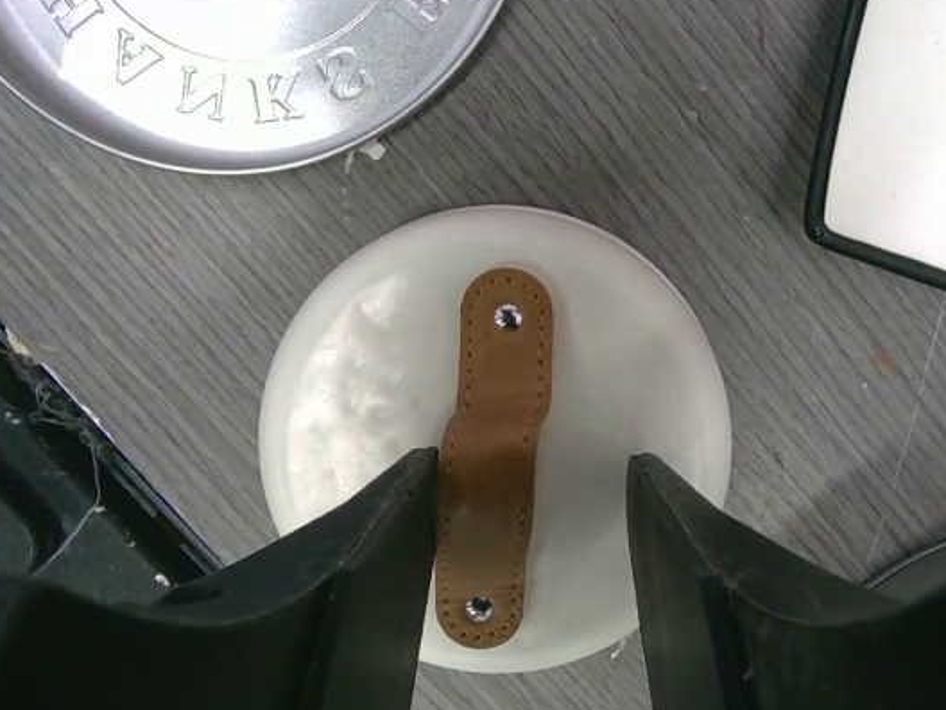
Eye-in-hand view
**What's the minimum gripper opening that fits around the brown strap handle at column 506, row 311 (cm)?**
2 centimeters

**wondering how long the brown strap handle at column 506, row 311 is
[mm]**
82 millimeters

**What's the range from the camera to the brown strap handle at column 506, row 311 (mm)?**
143 millimeters

